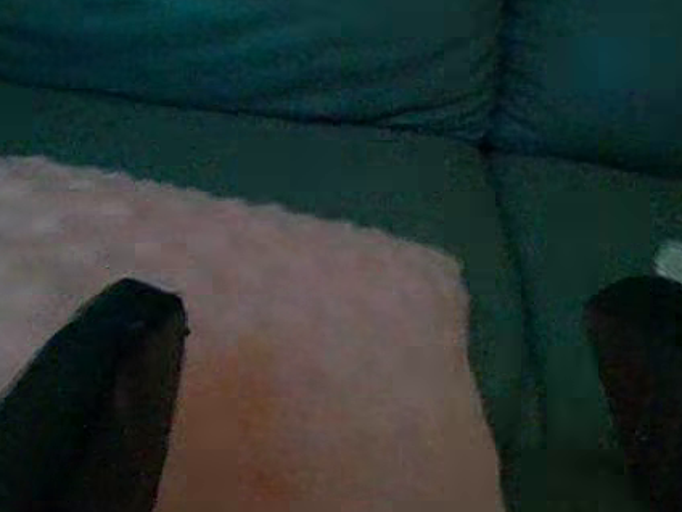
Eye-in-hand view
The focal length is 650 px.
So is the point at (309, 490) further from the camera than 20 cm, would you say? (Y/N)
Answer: N
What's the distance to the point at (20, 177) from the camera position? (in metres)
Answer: 0.198 m
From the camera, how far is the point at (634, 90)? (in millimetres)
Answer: 462 mm
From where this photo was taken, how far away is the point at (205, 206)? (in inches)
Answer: 8.4 in
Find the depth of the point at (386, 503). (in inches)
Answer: 5.6 in
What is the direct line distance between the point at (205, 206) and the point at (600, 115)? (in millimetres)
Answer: 357 mm
